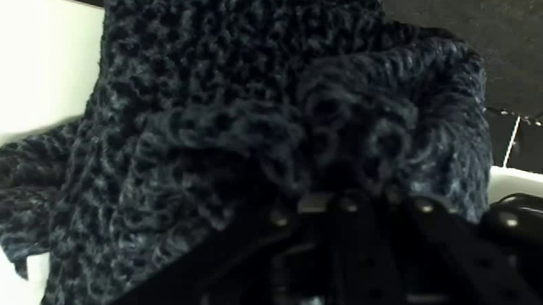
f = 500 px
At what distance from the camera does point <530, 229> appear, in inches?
4.7 inches
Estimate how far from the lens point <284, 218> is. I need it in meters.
0.122 meters
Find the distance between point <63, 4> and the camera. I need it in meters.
0.354 meters
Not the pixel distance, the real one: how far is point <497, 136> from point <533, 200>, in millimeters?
77 millimeters
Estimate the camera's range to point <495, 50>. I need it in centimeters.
138.0 centimeters
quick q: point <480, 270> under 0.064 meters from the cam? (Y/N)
N
